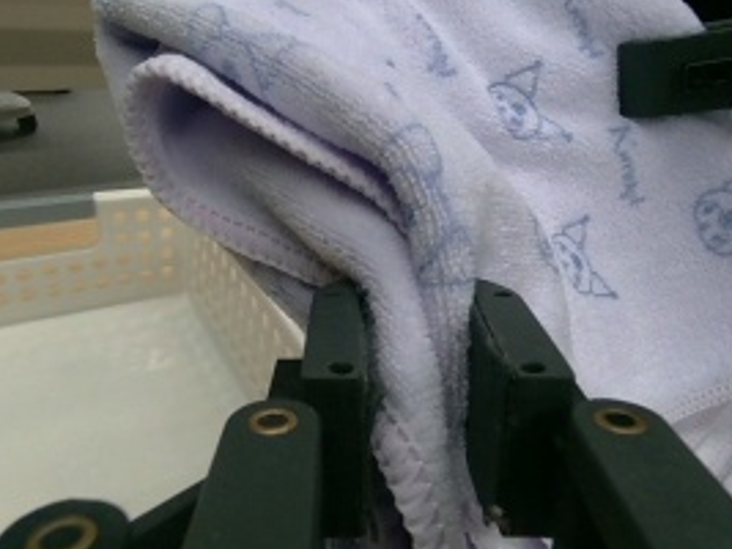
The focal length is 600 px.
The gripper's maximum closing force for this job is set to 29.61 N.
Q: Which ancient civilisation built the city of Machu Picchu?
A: The Inca civilisation built Machu Picchu.
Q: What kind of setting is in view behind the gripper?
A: Indoors, with a pale basket nearby
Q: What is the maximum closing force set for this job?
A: The maximum closing force is set to 29.61 N.
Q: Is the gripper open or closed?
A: Closed on the cloth
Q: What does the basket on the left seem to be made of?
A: It seems to be made of white or cream plastic.
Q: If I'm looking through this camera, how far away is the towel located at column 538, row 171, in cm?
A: 18.5cm.
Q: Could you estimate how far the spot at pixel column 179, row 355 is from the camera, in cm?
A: 38.2cm.
